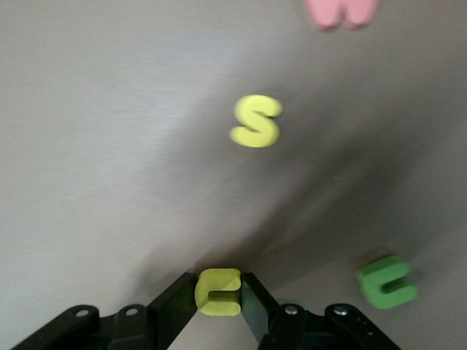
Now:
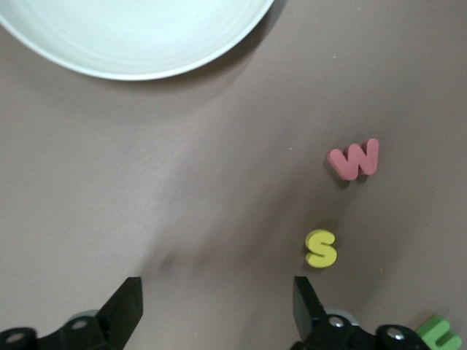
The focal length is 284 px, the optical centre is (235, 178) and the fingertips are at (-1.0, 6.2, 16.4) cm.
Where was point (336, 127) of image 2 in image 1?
out of view
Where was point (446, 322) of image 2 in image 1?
[403, 266]
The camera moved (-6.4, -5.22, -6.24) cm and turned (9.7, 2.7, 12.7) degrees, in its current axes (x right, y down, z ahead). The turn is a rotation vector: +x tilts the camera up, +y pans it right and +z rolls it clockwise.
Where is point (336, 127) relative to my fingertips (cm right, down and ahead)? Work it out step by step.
Same point in image 1: out of view, so can't triangulate
Depth by eye: about 20.0 cm
Right of the camera = (x - centre x) * depth / focal length = (336 - 235) * 20.0 / 284 = 7.1 cm
Down from the camera = (y - centre y) * depth / focal length = (127 - 178) * 20.0 / 284 = -3.6 cm
From the fingertips = (right, down, depth) - fingertips = (7.1, -3.6, 20.0) - (-1.0, 6.2, 16.4) = (8.1, -9.8, 3.6) cm
Is that point where the fingertips would close? no
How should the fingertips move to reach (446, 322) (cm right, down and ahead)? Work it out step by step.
Same point in image 1: (403, 266)
Lens distortion: small
Corrected for the turn = (403, 266) rotated by (-9.7, -2.7, -12.7) degrees = (415, 278)
Disparity in y = 278 - 322 = -44 px
Pixels from centre = 278 - 178 = 100 px
Depth = (focal length * move down - pixels from centre * move ahead) / disparity = (284 * (-5.22) - 100 * (-6.24)) / (-44) = (-1482.48 - (-624)) / (-44) = -858.48 / (-44) = 19.5 cm
Right of the camera: about 14.6 cm
Down from the camera: about 10.0 cm
From the fingertips = (right, down, depth) - fingertips = (14.6, 10.0, 19.5) - (-1.0, 6.2, 16.4) = (15.6, 3.8, 3.1) cm
Is that point where the fingertips would close? no
